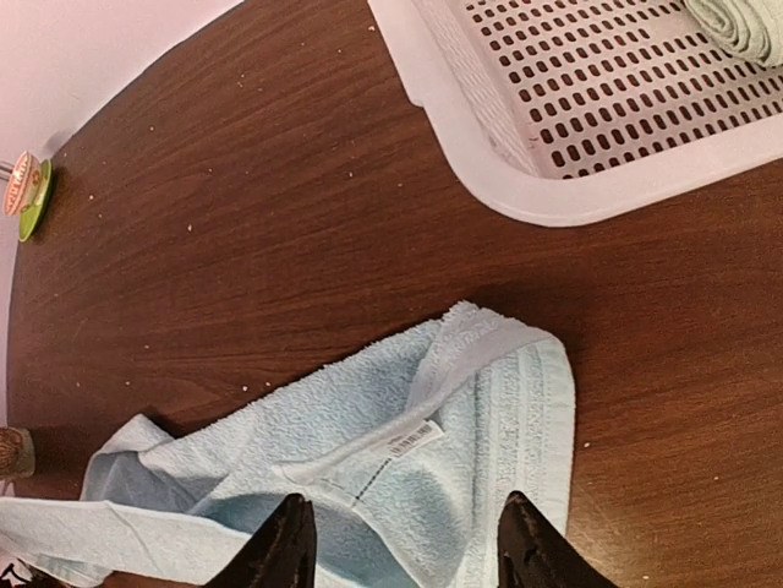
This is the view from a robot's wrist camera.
Is it false that the white perforated basket located at (578, 110) sits left of the photo's centre?
A. yes B. no

A

Would the horizontal pixel coordinate of the centre be larger than that of the white perforated basket located at (578, 110)?
A. yes B. no

B

